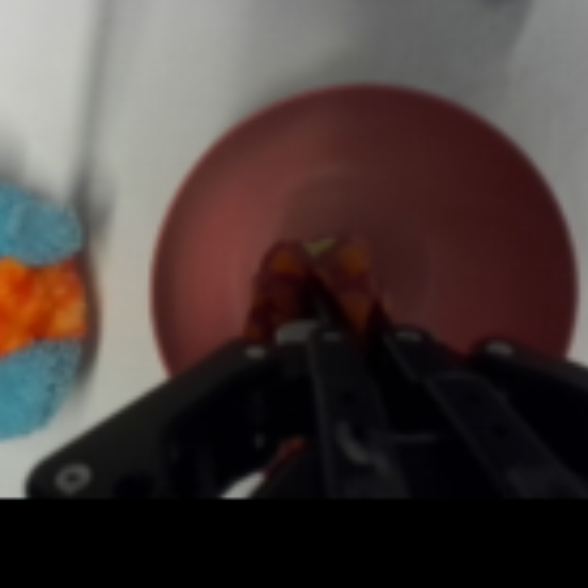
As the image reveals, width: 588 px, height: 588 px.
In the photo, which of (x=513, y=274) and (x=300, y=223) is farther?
(x=300, y=223)

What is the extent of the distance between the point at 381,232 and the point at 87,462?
21.2 centimetres

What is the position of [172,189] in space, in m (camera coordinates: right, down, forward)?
(-0.066, -0.057, 0.270)

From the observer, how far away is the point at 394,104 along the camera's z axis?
211mm

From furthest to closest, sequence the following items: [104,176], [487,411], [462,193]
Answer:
[104,176] → [462,193] → [487,411]

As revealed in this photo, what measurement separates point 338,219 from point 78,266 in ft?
0.477

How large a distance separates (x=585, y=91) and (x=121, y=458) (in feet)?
0.915

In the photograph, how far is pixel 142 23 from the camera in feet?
0.824

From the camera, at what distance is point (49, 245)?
0.730ft

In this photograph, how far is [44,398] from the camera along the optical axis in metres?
0.238

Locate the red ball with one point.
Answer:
(291,266)

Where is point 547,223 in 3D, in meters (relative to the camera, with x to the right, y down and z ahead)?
(0.105, -0.030, 0.223)

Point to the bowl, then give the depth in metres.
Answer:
(415, 168), 0.250 metres

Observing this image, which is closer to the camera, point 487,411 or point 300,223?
point 487,411

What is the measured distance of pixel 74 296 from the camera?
0.251m

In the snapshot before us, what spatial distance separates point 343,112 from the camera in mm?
220

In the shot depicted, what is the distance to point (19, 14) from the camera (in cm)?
24.9

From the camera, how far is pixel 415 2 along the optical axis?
0.822 ft
